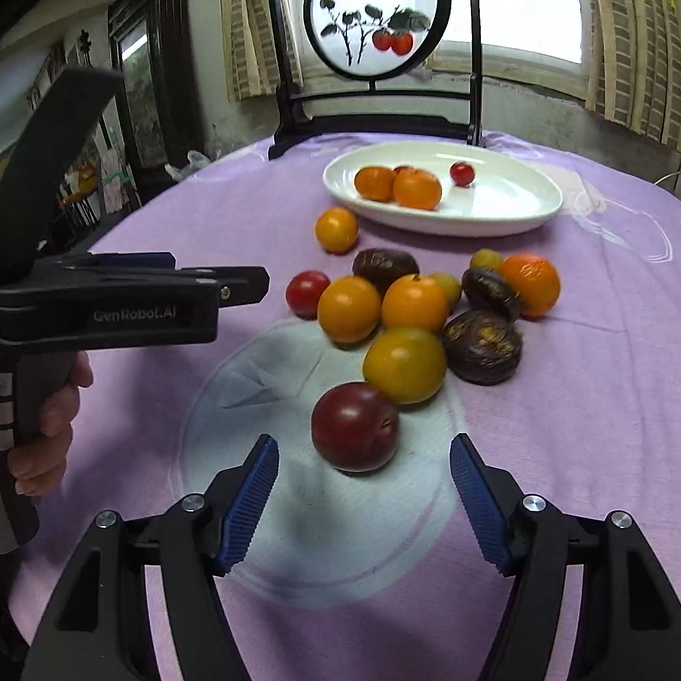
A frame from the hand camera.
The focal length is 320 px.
What's the actual width across the dark red plum? Answer: Roughly 3.7 centimetres
Camera distance of the dark red plum? Answer: Roughly 12.6 centimetres
